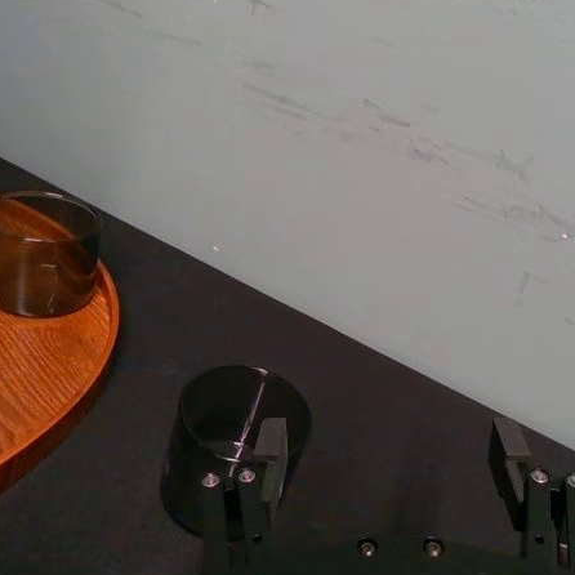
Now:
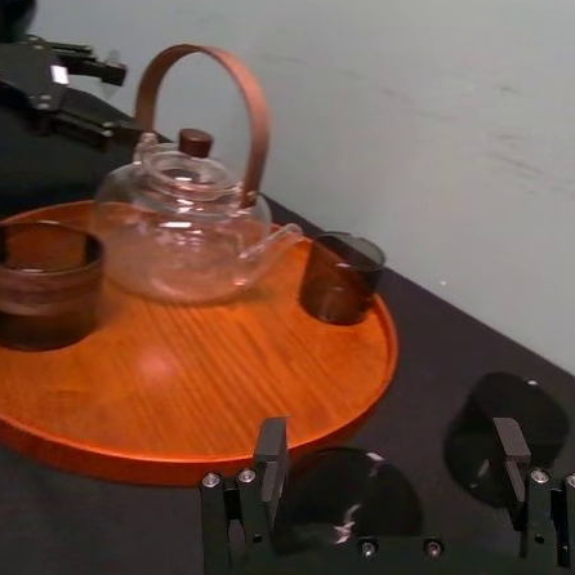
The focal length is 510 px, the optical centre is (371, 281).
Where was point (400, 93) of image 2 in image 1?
[131, 7]
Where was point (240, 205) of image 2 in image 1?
out of view
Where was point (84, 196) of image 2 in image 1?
out of view
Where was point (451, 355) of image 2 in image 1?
[208, 338]
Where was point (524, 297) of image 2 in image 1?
[303, 258]
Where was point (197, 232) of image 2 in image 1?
out of view
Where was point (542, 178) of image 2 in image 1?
[307, 116]
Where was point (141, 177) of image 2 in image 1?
out of view
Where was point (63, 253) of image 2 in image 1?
out of view
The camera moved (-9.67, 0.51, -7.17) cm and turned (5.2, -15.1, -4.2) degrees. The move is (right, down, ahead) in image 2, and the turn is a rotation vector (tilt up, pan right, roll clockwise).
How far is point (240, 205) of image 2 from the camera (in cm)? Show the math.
In image 1: out of view, so can't triangulate
Depth ≈ 37.8 cm
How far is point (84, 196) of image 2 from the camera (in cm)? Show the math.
In image 1: out of view, so can't triangulate
Depth ≈ 51.4 cm
